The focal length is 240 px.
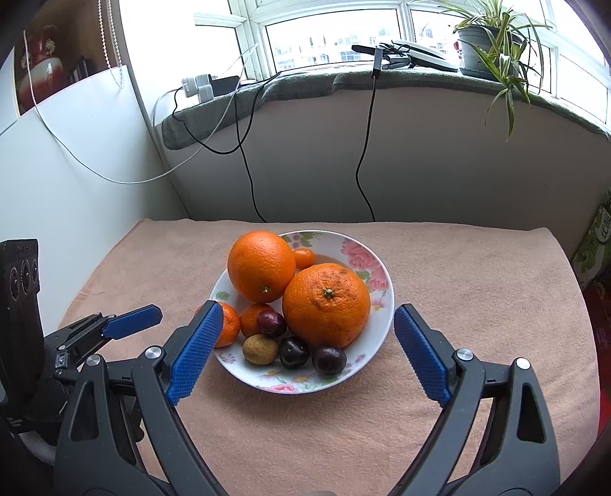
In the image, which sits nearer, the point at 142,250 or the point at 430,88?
the point at 430,88

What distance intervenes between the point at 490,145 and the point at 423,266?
27.9 centimetres

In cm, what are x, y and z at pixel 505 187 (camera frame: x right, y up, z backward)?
(38.9, 10.4, -33.0)

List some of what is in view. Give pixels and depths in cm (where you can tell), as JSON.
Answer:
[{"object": "brown round fruit", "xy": [261, 348], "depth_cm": 16.8}, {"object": "white floral plate", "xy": [376, 281], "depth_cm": 21.1}, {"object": "potted plant", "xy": [493, 42]}, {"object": "pink cloth", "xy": [477, 290], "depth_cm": 19.9}]

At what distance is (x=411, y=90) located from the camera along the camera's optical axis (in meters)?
0.29

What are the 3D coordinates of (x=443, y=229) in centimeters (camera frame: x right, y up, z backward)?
(18.1, 1.4, -27.4)

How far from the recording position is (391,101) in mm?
308

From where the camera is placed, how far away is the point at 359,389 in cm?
16.1

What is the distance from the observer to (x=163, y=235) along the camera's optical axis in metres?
0.39

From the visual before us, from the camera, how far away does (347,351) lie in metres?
0.17

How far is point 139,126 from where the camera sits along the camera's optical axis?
421 mm

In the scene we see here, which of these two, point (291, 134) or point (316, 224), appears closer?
point (316, 224)

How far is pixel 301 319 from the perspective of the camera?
16.9 cm

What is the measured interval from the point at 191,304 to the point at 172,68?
0.65 m

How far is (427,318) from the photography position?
195mm

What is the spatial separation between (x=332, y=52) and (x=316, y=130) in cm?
88.4

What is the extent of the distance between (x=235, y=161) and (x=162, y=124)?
8.84 inches
